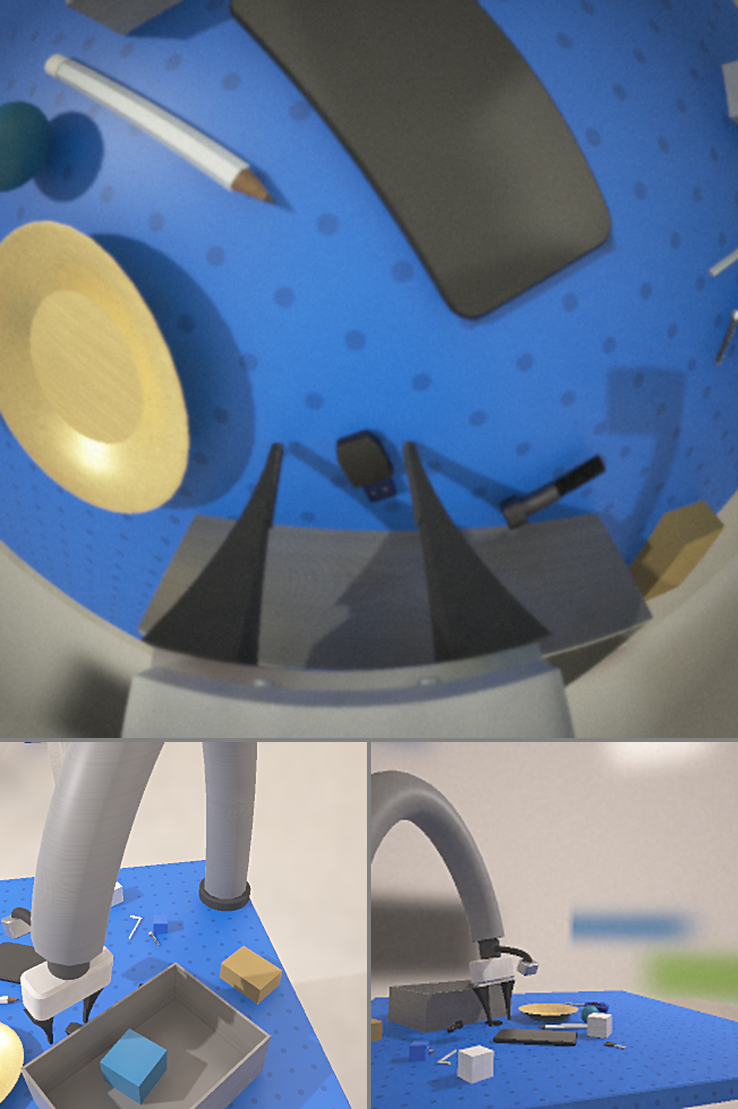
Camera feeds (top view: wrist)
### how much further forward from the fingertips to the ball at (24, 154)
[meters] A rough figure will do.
Approx. 0.01 meters

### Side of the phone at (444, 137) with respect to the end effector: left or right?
Right

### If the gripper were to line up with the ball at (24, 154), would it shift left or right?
Left

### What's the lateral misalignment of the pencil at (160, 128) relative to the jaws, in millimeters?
Left by 59 millimeters

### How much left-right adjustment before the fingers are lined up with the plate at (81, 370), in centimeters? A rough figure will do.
Left by 12 centimeters

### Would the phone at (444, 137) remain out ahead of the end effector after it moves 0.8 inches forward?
No

